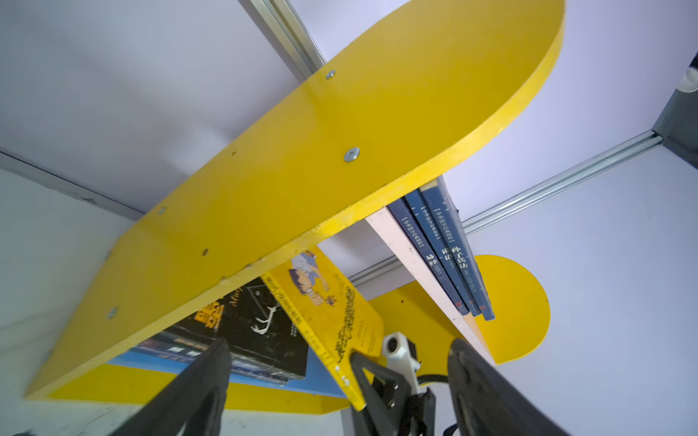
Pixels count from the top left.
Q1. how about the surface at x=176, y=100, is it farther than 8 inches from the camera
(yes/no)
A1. Yes

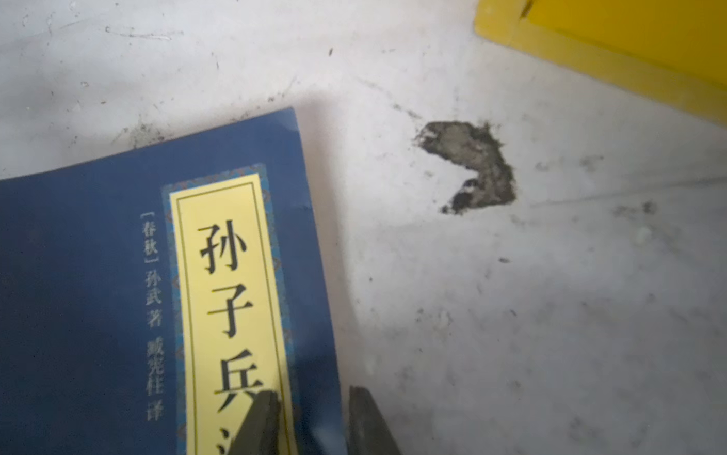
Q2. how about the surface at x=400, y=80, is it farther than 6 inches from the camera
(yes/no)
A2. No

